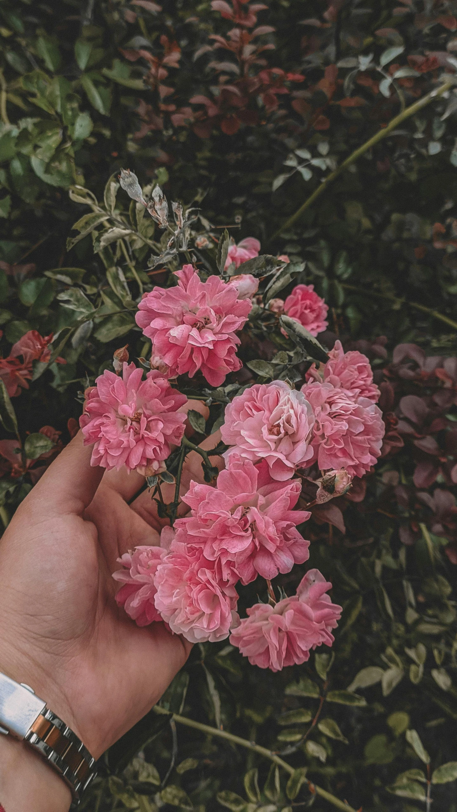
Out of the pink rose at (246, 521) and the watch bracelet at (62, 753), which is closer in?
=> pink rose
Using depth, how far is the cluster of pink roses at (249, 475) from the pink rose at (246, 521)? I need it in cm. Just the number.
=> 1.8
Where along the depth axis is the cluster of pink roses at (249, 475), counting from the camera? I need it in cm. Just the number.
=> 23.0
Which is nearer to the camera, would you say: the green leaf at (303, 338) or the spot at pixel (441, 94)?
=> green leaf at (303, 338)
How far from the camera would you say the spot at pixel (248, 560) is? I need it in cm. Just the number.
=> 23.0
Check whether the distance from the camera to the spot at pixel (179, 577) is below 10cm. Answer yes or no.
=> no
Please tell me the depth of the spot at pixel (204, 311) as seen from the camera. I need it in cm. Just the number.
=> 23.8
